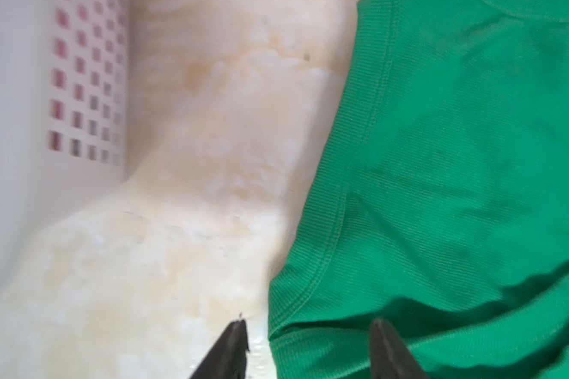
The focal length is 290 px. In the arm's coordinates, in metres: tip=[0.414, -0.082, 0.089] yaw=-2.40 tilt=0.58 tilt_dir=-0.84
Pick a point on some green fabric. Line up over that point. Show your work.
Green fabric: at (506, 218)
Going straight down, the gripper lands at: (302, 284)
Error right in the picture ≈ 0.122 m
Error up in the picture ≈ 0.034 m
Picture right, in the arm's axes = (cos(yaw), sin(yaw)) = (cos(-2.40), sin(-2.40)) = (-0.737, -0.675)
Picture up, in the arm's axes = (-sin(yaw), cos(yaw)) = (0.675, -0.737)
Move = error right × picture right + error up × picture up = 0.122 × (-0.737, -0.675) + 0.034 × (0.675, -0.737) = (-0.067, -0.107) m
New position = tip + move = (0.414, -0.082) + (-0.067, -0.107) = (0.347, -0.189) m
Distance to move = √((-0.067)² + (-0.107)²) = 0.126 m
Already lined up (within 0.02 m)? 0.126 ≥ 0.02, so no
